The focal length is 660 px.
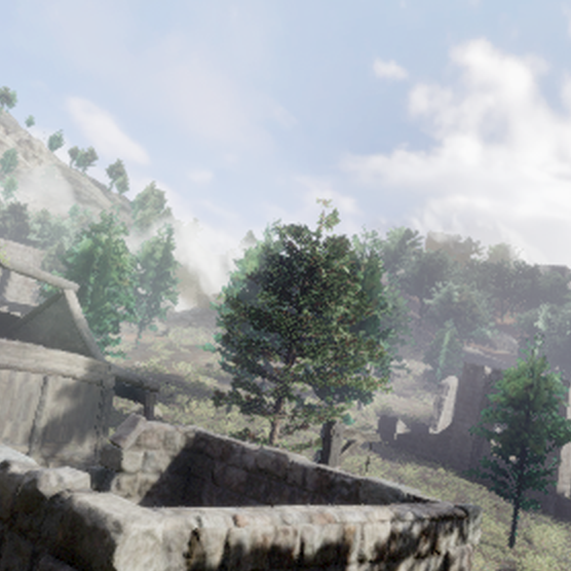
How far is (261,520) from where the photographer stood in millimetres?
6031

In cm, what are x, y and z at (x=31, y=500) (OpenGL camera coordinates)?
(-206, -174, -555)

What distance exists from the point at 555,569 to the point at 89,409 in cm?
1778

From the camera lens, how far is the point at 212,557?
557 cm

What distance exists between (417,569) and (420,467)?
29047 mm

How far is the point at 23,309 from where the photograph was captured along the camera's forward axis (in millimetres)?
49358

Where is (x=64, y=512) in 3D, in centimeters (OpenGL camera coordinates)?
(-170, -175, -529)

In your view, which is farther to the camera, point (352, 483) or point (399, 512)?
point (352, 483)

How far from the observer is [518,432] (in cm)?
2609

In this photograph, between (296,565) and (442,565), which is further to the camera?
(442,565)

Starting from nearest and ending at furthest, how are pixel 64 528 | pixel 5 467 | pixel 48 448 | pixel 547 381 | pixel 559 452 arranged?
pixel 64 528 < pixel 5 467 < pixel 48 448 < pixel 547 381 < pixel 559 452

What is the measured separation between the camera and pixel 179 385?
157ft

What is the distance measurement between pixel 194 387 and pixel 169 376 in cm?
288

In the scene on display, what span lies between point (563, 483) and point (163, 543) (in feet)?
122

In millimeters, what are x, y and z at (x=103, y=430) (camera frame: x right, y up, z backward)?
(-6369, -5072, -23795)

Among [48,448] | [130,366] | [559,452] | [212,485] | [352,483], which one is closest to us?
[352,483]

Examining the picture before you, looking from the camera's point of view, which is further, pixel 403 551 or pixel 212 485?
pixel 212 485

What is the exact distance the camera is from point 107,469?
38.3 ft

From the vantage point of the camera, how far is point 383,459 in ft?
120

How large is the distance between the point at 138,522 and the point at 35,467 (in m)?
1.75

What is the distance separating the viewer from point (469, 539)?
8.93m

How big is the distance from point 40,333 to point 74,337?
8.91ft

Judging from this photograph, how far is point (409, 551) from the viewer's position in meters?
7.85
